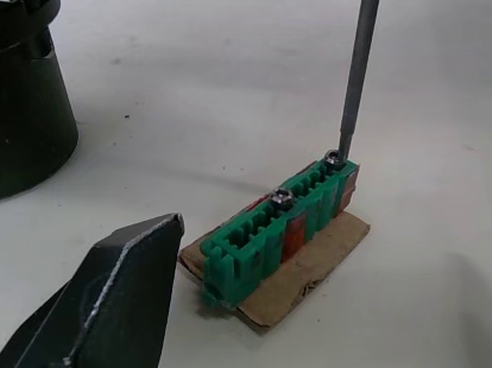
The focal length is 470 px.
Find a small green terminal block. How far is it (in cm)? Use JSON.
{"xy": [246, 249], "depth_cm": 9.6}
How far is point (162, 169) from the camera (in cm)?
13.4
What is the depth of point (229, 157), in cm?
14.0
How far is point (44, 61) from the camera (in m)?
0.116
